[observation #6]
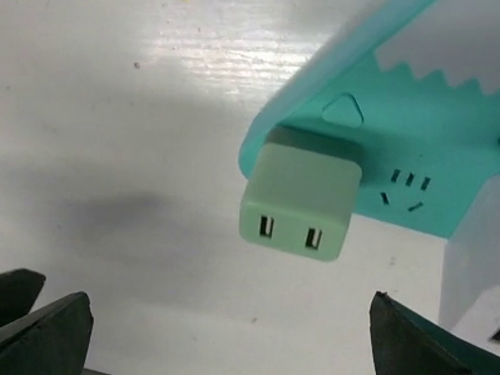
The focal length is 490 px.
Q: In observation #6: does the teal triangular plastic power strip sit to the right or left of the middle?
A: right
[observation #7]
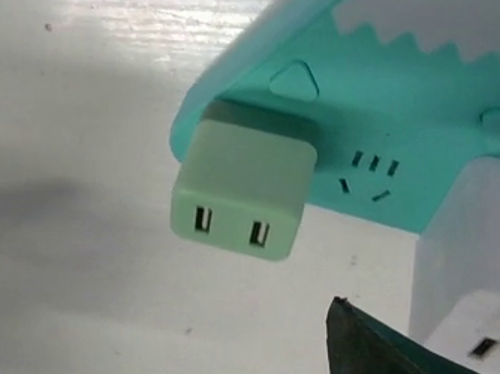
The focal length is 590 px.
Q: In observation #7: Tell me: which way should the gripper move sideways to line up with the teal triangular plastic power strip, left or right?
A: right
